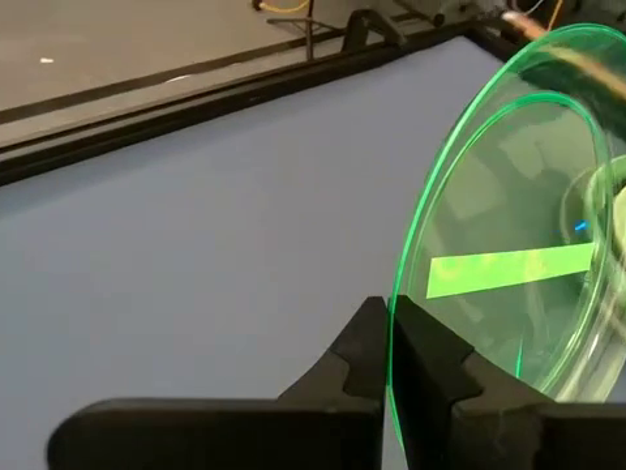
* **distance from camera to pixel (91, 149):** 32.7 cm
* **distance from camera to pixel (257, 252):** 29.8 cm
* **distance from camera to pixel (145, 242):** 29.1 cm
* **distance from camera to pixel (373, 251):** 31.4 cm
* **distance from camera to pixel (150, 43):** 209.9 cm
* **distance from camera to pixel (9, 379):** 22.7 cm
